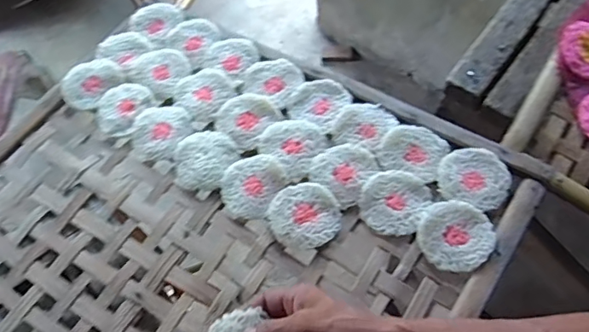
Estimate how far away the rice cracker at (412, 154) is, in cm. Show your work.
Edges: (380, 141), (441, 161)
True size ≈ 7.5 cm
Size in the image = √((441 - 380)² + (161 - 141)²) = 64 px
Focal length ≈ 510 px
Depth = focal length · true size / size in the image = 510 · 7.5 / 64 = 59.8 cm
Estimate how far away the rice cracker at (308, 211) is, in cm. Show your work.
Edges: (265, 215), (342, 215)
True size ≈ 8.5 cm
Size in the image = 342 - 265 = 77 px
Depth = focal length · true size / size in the image = 510 · 8.5 / 77 = 56.3 cm
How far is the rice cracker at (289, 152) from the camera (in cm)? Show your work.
Edges: (260, 135), (306, 176)
True size ≈ 7.3 cm
Size in the image = √((306 - 260)² + (176 - 135)²) = 62 px
Depth = focal length · true size / size in the image = 510 · 7.3 / 62 = 60.0 cm
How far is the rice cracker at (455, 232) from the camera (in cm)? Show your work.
Edges: (415, 237), (496, 237)
True size ≈ 8.7 cm
Size in the image = 496 - 415 = 81 px
Depth = focal length · true size / size in the image = 510 · 8.7 / 81 = 54.8 cm
